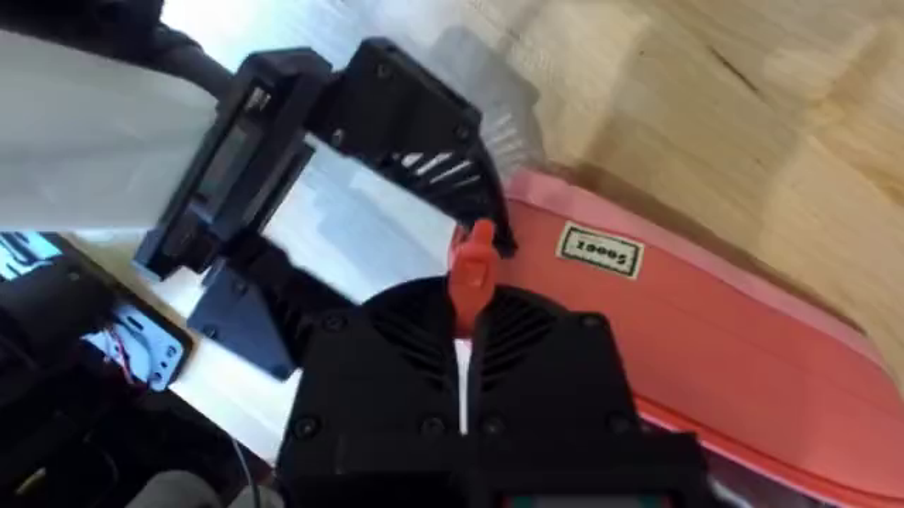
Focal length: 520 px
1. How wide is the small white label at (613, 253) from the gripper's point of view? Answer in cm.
1.6
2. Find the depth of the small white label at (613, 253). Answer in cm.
23.3
